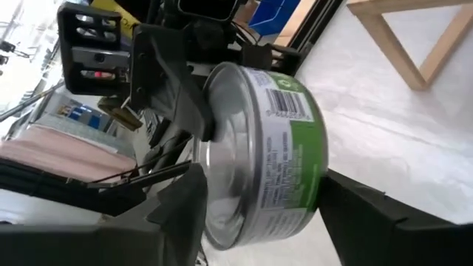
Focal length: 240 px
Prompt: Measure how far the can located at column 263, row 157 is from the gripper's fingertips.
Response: 27 mm away.

